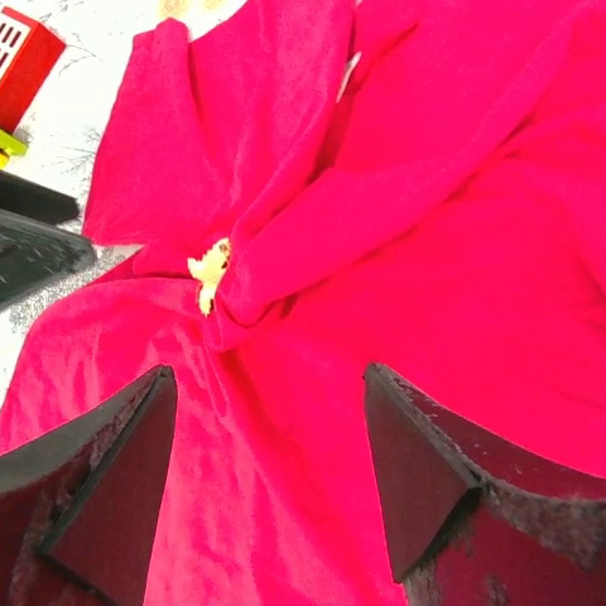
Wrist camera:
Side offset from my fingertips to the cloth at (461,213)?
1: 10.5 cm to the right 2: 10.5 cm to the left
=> 1
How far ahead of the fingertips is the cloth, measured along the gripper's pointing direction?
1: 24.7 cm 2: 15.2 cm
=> 2
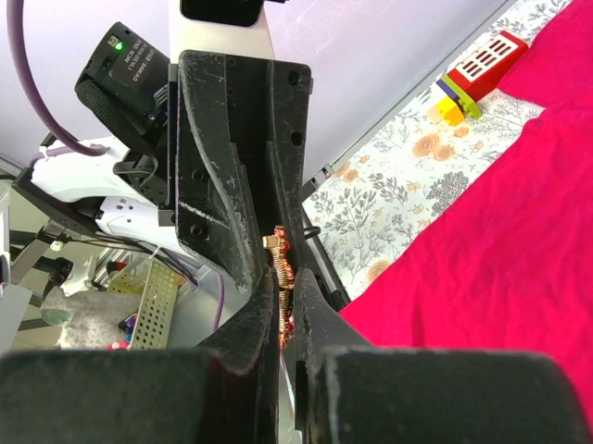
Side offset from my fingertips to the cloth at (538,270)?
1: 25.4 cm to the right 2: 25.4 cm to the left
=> 1
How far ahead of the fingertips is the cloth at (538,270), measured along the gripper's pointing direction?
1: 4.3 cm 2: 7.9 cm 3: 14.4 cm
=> 3
